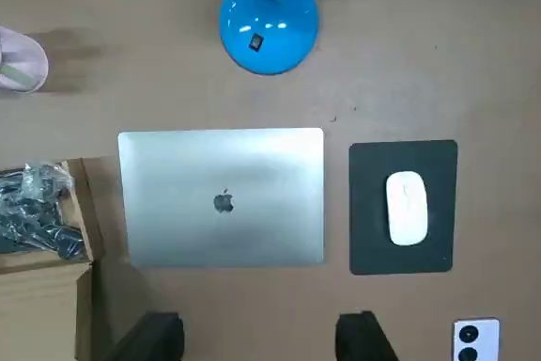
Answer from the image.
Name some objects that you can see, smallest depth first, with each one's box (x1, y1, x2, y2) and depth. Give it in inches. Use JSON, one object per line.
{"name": "white computer mouse", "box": [386, 171, 428, 246], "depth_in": 21.0}
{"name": "silver laptop", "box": [118, 128, 324, 267], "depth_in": 21.8}
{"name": "black mouse pad", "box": [349, 140, 457, 275], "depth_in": 22.5}

